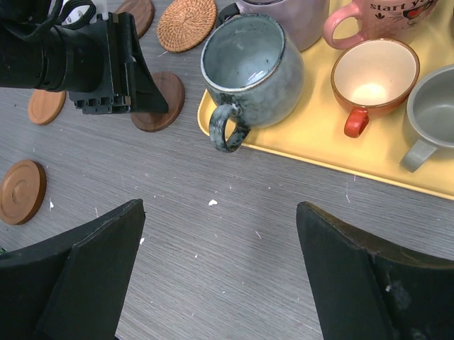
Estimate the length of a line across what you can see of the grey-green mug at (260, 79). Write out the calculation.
True size ~ 9.0 cm
Edges: (206, 87), (303, 73)
Apparent size = sqrt((303 - 206)**2 + (87 - 73)**2) = 98 px
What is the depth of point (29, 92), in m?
0.534
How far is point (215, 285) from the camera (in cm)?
29.7
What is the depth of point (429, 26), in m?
0.269
